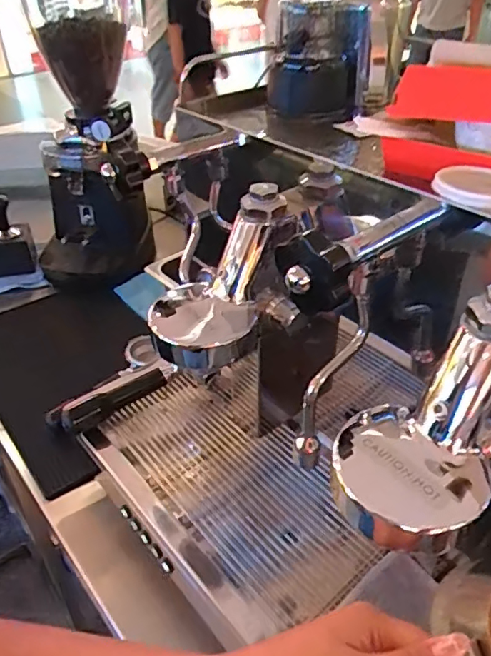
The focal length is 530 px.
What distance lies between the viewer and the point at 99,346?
1003mm

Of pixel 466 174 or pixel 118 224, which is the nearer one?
pixel 466 174

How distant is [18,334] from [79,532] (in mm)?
422

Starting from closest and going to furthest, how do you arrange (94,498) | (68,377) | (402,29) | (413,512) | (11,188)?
(413,512) → (402,29) → (94,498) → (68,377) → (11,188)

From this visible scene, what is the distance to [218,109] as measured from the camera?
0.595 metres

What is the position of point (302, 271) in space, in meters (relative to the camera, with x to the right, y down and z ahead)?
(0.037, -0.037, 0.340)

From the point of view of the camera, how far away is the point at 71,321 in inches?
39.93

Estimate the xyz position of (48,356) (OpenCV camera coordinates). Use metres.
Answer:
(-0.367, 0.053, 0.978)

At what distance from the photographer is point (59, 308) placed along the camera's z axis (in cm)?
102.0

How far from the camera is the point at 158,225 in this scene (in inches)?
52.77

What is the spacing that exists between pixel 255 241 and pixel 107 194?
0.646 metres

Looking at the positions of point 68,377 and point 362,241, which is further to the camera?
point 68,377

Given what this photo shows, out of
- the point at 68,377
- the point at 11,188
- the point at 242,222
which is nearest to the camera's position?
the point at 242,222

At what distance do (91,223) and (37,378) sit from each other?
327mm

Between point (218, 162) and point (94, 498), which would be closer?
point (218, 162)

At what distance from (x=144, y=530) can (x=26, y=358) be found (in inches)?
20.58

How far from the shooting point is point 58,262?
3.481 ft

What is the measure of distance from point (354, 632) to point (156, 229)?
1172mm

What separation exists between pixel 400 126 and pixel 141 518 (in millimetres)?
456

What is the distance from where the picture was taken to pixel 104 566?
0.727m

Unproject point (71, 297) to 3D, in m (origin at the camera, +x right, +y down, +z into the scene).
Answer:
(-0.343, -0.061, 1.036)

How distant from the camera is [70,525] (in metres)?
0.724

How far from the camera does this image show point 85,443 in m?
0.602
